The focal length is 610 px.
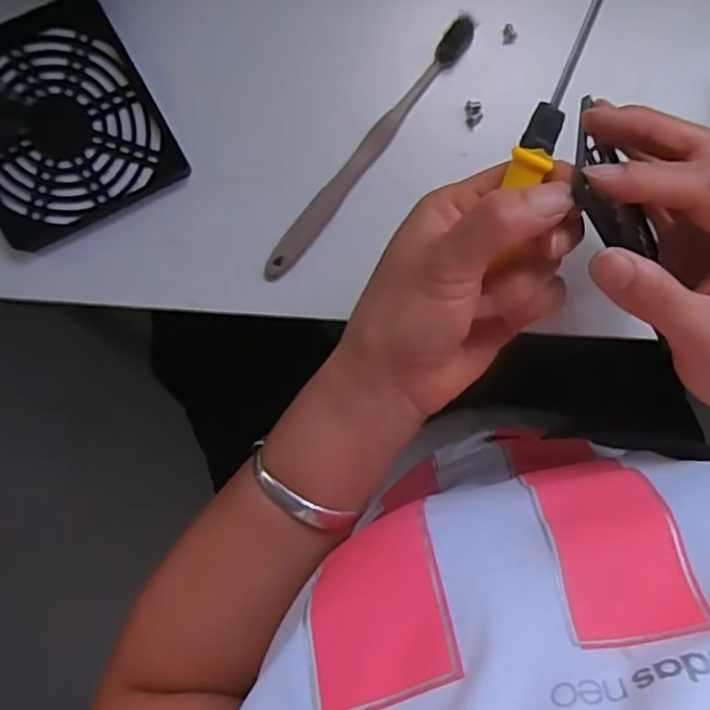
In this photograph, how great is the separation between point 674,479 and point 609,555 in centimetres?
5.6

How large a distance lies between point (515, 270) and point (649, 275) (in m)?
0.052

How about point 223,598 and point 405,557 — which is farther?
point 223,598

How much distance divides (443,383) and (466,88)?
177 mm

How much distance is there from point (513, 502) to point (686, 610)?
8.3 centimetres

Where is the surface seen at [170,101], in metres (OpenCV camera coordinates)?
(-0.092, -0.130, 0.346)

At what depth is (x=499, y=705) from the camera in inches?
7.39

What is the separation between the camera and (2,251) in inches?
13.79

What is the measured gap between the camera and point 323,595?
24.4 cm

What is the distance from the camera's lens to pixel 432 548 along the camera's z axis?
0.246 metres

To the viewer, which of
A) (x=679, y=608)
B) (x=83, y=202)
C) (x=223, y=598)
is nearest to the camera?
(x=679, y=608)

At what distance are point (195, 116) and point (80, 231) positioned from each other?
85mm

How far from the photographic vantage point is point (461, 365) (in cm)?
27.0

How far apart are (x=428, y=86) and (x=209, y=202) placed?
136 millimetres

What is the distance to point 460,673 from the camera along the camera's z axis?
0.202 metres

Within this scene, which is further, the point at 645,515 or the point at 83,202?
the point at 83,202

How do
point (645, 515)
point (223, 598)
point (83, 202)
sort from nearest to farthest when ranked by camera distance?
point (645, 515) → point (223, 598) → point (83, 202)

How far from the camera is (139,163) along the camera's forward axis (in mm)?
350

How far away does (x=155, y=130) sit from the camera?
34.9 cm

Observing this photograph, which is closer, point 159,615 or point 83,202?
point 159,615

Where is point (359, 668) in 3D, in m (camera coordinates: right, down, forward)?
(0.002, 0.115, 0.217)

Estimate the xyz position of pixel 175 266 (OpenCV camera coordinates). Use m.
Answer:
(-0.093, -0.046, 0.352)

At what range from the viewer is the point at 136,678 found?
0.310 meters
